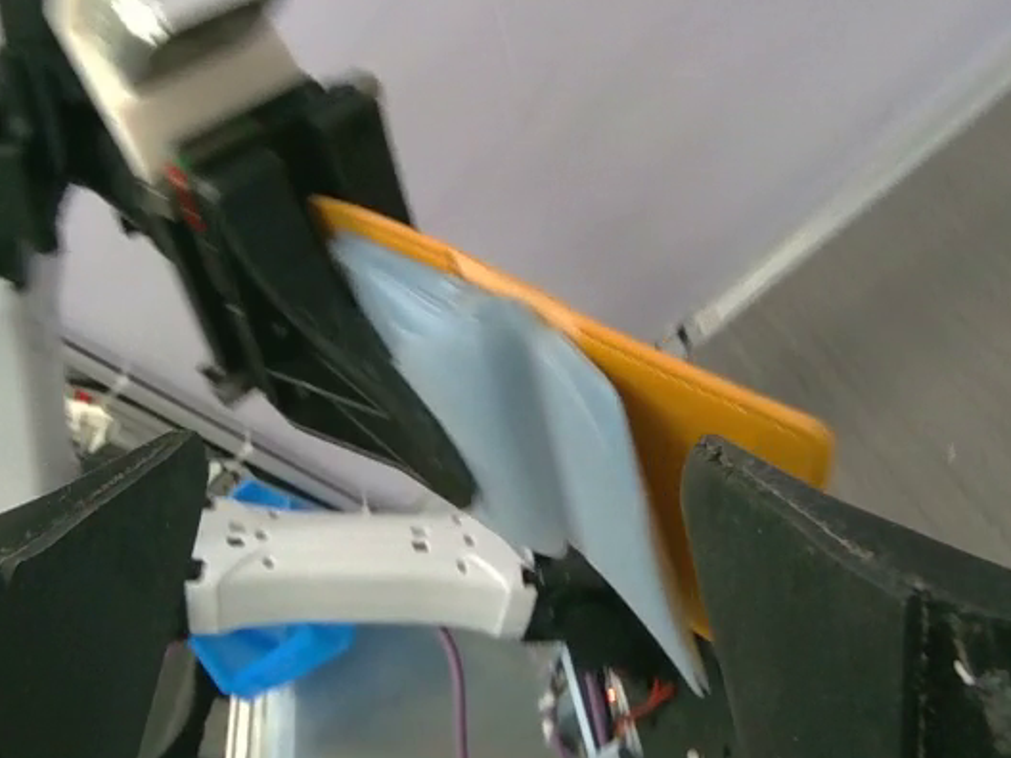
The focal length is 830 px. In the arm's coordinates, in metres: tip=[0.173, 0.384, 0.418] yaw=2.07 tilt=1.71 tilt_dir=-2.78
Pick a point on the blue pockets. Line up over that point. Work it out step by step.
Blue pockets: at (552, 402)
Spot straight below the gripper: below the picture
Gap right in the picture ≈ 0.002 m
Gap up in the picture ≈ 0.040 m
Picture right, in the arm's axes = (cos(yaw), sin(yaw)) = (cos(2.07), sin(2.07)) = (-0.479, 0.878)
Picture up, in the arm's axes = (-sin(yaw), cos(yaw)) = (-0.878, -0.479)
Move = gap right × picture right + gap up × picture up = 0.002 × (-0.479, 0.878) + 0.040 × (-0.878, -0.479) = (-0.036, -0.017) m
Goal = tip + move = (0.173, 0.384) + (-0.036, -0.017) = (0.137, 0.367) m
Distance to move = √((-0.036)² + (-0.017)²) = 0.040 m
Lined up already (within 0.02 m)? 0.040 ≥ 0.02, so no
